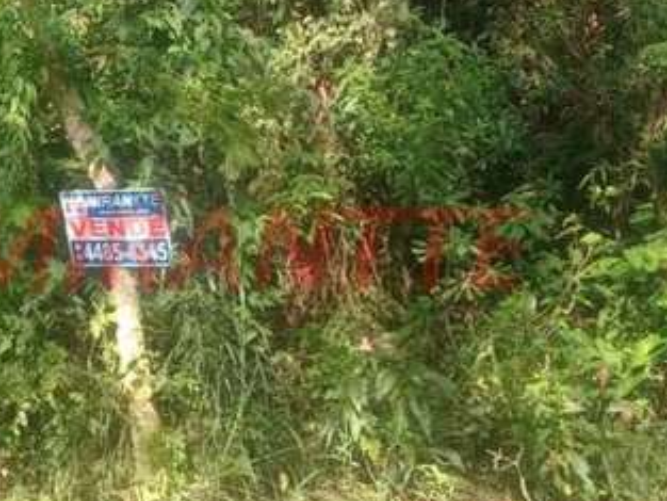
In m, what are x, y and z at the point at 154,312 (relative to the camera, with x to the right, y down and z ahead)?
(-0.62, 0.21, 4.91)

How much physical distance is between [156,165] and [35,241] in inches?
19.2

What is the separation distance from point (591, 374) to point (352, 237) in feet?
3.39

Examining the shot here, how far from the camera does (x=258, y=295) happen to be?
196 inches

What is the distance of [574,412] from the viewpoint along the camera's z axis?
4899 millimetres

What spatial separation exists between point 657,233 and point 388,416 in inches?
46.2

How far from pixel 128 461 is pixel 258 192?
1.05 meters

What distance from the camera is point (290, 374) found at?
16.9 feet

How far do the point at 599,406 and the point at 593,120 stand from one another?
161cm

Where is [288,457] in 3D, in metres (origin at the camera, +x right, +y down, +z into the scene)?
(-0.16, 0.74, 5.06)

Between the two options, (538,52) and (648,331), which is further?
(538,52)

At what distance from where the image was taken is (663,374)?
16.4 ft

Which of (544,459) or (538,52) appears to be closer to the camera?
(544,459)

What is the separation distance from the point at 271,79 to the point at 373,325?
989 mm

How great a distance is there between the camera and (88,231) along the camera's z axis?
465 centimetres

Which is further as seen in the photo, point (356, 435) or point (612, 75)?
point (612, 75)

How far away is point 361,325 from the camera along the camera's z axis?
526cm

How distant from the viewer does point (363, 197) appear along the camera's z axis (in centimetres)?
573

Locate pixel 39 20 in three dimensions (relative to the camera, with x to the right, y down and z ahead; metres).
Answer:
(-0.93, -0.73, 4.48)

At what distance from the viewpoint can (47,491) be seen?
4.94 metres

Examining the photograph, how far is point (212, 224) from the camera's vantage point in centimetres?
489
